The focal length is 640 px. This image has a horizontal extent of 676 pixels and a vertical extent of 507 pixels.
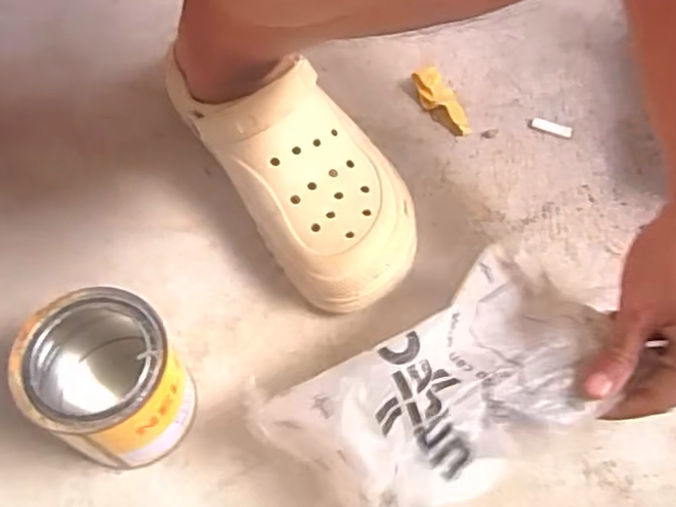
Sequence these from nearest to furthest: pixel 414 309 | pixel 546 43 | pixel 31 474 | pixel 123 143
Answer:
1. pixel 31 474
2. pixel 414 309
3. pixel 123 143
4. pixel 546 43

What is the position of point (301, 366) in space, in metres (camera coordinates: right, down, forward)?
(-0.026, 0.081, 0.455)

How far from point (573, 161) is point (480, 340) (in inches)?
8.83

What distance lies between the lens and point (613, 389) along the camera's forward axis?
1.238 ft

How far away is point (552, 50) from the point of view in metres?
0.612

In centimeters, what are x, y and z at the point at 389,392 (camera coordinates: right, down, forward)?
(2.8, 7.7, 34.9)

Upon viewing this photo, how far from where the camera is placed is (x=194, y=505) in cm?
40.8

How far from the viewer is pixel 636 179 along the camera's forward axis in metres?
0.540

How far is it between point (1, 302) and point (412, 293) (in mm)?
306

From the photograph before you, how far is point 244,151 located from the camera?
453 mm

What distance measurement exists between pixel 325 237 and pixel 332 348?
82mm

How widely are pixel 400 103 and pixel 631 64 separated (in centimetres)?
21.9

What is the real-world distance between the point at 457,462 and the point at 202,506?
0.166 meters

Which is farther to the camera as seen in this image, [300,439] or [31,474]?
[31,474]

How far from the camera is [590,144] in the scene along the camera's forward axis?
551 mm

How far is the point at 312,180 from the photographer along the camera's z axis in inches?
18.04

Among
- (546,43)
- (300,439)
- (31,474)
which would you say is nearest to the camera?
(300,439)

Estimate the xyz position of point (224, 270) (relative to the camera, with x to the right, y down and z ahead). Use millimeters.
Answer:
(-86, 14, 488)

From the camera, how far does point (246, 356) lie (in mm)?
458

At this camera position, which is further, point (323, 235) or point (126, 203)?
point (126, 203)

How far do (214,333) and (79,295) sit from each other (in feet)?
0.378

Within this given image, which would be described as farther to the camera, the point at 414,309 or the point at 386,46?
the point at 386,46

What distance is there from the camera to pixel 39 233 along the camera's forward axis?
19.75 inches
